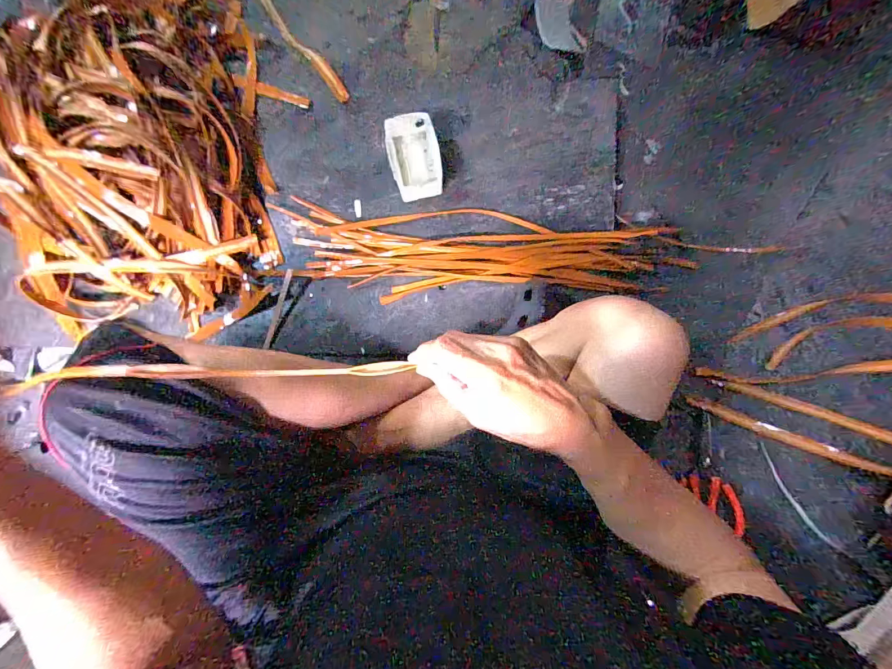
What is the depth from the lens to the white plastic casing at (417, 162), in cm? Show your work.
Opposite edges: (405, 114), (424, 199)
Actual span across the view ≈ 12.4 cm
Span in pixels = √((424 − 405)² + (199 − 114)²) = 87 px
Focal length ≈ 380 px
Depth = focal length × actual span ÷ span in pixels = 380 × 12.4 ÷ 87 = 54.2 cm
